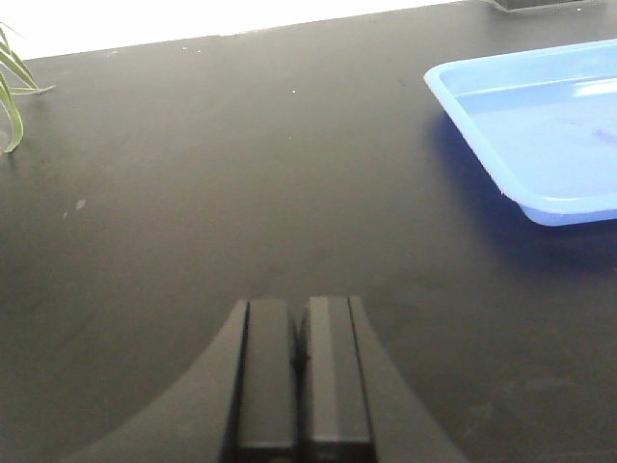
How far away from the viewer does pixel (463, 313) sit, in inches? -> 10.4in
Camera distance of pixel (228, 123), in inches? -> 19.8in
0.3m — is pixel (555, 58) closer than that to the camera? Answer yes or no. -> no
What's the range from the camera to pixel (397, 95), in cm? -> 50.2cm
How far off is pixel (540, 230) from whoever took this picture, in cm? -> 30.9cm
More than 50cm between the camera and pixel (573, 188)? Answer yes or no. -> no
